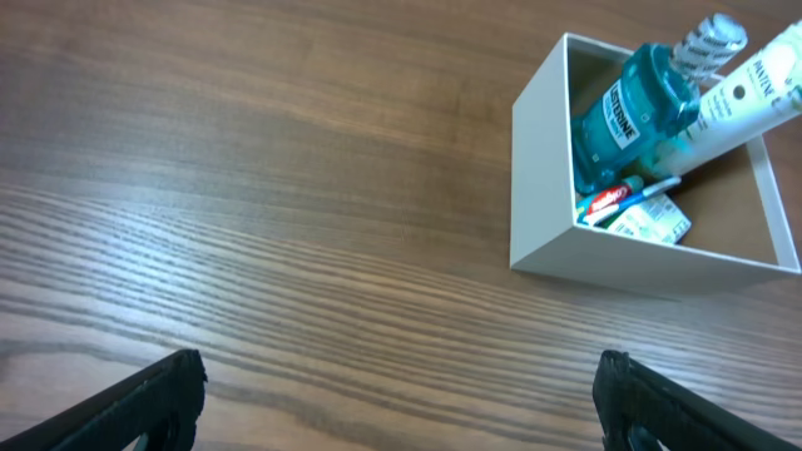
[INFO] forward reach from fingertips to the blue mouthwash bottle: 248 mm
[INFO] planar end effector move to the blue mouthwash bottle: right by 187 mm, up by 16 mm
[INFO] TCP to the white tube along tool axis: 250 mm
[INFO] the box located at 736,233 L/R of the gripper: right
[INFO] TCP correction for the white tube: right by 270 mm, up by 23 mm
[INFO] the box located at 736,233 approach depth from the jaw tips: 241 mm
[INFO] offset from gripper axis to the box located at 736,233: right by 290 mm, down by 87 mm
